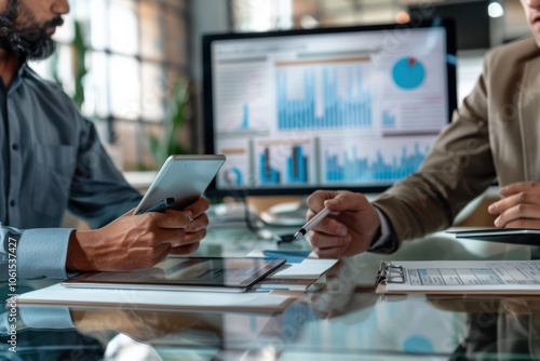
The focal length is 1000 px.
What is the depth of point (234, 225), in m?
2.461
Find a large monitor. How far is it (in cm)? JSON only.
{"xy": [326, 106], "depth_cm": 242.3}
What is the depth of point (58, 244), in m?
1.709
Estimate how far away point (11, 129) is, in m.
2.172
